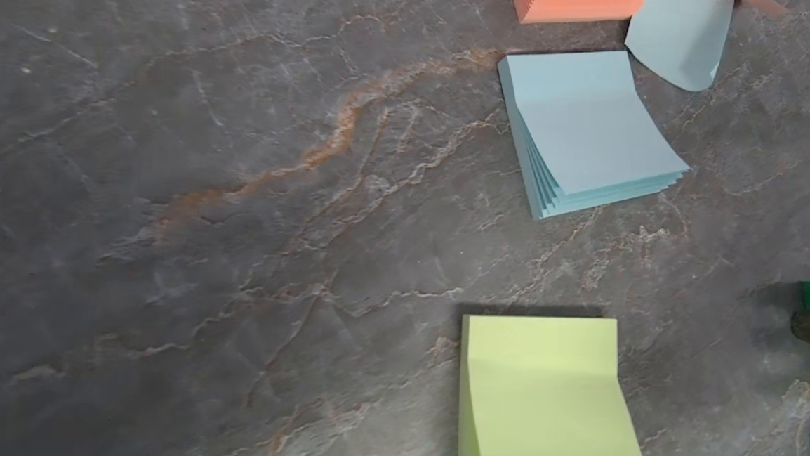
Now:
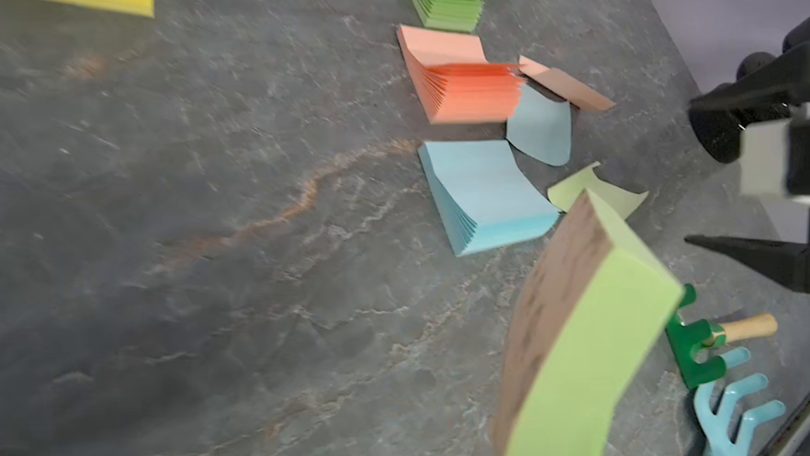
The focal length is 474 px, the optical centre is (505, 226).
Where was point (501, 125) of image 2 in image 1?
[621, 24]
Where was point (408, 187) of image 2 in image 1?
[479, 120]
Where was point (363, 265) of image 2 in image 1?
[408, 230]
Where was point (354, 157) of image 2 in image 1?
[408, 76]
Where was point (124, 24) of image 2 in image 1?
out of view
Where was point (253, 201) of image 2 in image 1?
[269, 141]
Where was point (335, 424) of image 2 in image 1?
[355, 437]
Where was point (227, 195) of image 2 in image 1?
[236, 133]
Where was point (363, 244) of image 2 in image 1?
[410, 202]
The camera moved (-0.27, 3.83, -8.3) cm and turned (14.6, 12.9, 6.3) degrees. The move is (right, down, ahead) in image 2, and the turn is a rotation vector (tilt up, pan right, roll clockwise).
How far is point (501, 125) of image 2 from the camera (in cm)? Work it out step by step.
In image 1: (621, 24)
Lens distortion: small, but non-square pixels can throw off triangulation
Depth: about 39.1 cm
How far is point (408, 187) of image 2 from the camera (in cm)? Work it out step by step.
In image 1: (479, 120)
Lens distortion: small
With the camera's turn undone = (479, 120) rotated by (-14.6, -12.9, -6.3) degrees = (365, 251)
Parallax in y = 251 - 187 = 64 px
Pixels from centre = 251 - 226 = 25 px
Depth = (focal length * move down - pixels from centre * move ahead) / parallax = (474 * 3.83 - 25 * (-8.3)) / 64 = (1815.42 - (-207.5)) / 64 = 2022.92 / 64 = 31.6 cm
